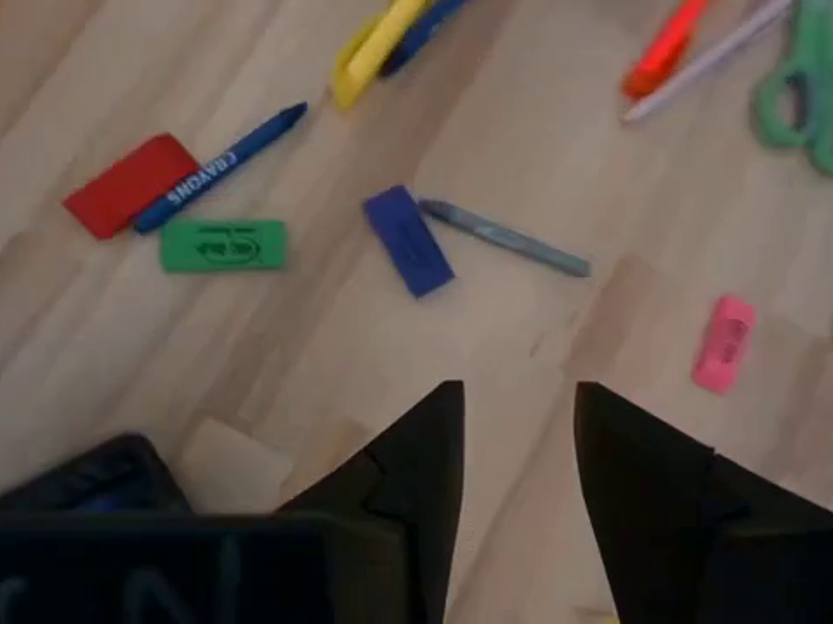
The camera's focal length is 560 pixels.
Q: The red eraser at pixel (129, 184): how far above or below the gripper axis, as the wrist camera sees it, in metres? Digits only. Count up as positive.
A: 0.029
Q: How close are the fingertips to the grey crayon at pixel (505, 241), distance-wise, in metres? Digits only.
A: 0.166
Q: Check whether the green eraser at pixel (224, 247) sits less than 0.2 meters away from the jaw tips. Return a boolean.
A: True
Q: Along the gripper's pointing direction, would the red eraser at pixel (129, 184) lie beyond a 0.2 meters advance? Return a boolean.
A: False
Q: I need the distance from the fingertips to the blue crayon at pixel (221, 167). (in metres) Digits only.
A: 0.188
Q: In the wrist camera, up or down from the end effector centerline, how far is the blue eraser at pixel (408, 241), in metres? Digits only. Count up as positive.
A: 0.001
Q: How far does the arm still need to advance before the fingertips are even with the blue eraser at pixel (408, 241), in metres? Digits only.
A: 0.152
